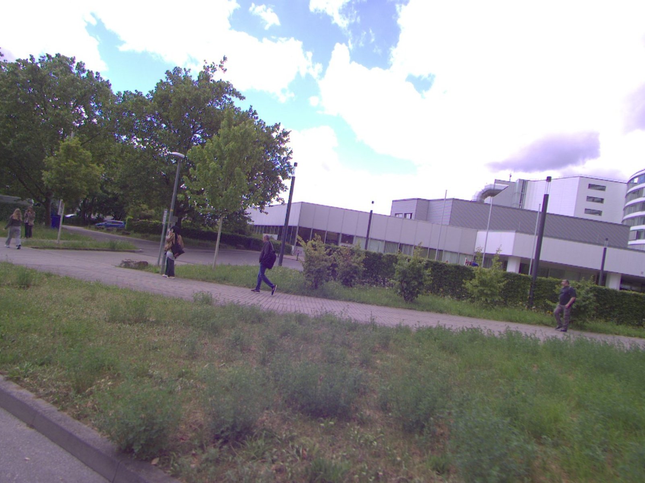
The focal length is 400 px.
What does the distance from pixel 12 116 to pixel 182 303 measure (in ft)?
90.5

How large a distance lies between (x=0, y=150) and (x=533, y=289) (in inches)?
1366

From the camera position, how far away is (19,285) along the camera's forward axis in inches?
306

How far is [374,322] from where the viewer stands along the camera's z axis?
848 centimetres

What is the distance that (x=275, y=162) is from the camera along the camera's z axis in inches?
1434

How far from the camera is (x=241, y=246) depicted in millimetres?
37611

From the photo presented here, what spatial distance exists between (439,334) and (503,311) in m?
7.88

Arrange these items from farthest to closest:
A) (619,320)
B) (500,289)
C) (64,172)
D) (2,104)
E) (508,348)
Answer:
(2,104)
(64,172)
(619,320)
(500,289)
(508,348)

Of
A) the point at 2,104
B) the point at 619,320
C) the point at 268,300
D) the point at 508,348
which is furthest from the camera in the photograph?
the point at 2,104

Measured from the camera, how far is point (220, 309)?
8.02m

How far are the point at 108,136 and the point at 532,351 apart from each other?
39261 mm

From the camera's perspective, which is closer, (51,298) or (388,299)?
(51,298)

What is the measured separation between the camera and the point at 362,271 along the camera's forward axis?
15730 millimetres

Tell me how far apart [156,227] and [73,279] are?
1304 inches

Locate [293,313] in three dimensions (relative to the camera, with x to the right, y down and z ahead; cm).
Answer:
(-63, 152, 867)

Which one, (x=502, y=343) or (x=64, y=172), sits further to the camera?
(x=64, y=172)

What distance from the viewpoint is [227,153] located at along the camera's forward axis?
48.8ft

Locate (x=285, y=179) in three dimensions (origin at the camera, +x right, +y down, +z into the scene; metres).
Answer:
(-3.35, -5.42, 36.62)

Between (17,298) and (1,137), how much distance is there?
2795 cm

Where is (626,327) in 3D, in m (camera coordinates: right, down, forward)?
(11.44, 3.10, 14.67)

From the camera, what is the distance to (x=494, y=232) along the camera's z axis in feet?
136

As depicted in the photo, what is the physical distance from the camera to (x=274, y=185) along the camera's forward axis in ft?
115

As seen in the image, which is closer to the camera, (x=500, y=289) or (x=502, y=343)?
(x=502, y=343)
